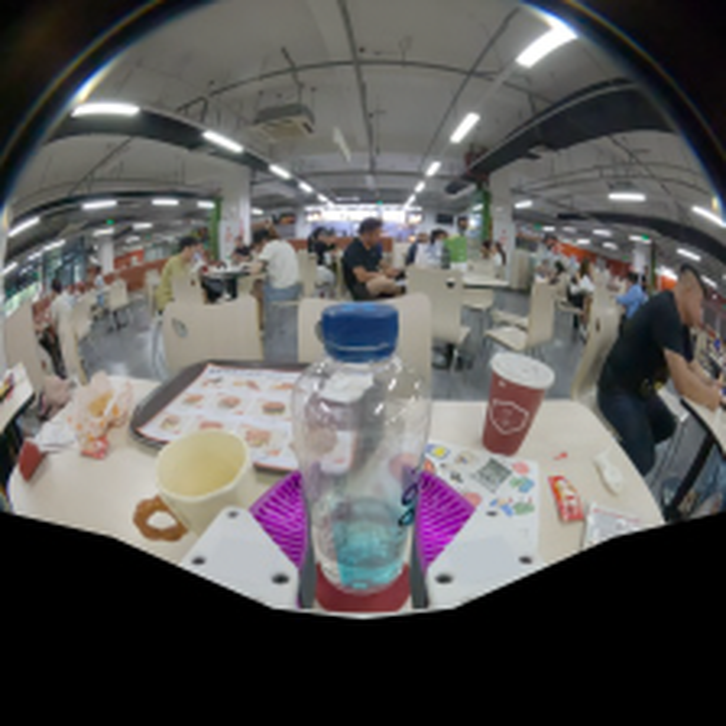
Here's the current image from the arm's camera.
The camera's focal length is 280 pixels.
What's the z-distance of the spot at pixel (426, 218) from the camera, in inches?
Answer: 269.8 in
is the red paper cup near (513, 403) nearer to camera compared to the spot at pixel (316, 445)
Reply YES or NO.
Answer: NO
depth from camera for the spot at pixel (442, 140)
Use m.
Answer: 4.200 m
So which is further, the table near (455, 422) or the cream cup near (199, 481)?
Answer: the table
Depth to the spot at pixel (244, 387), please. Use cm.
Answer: 49.5 cm
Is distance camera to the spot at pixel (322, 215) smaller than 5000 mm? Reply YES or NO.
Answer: NO
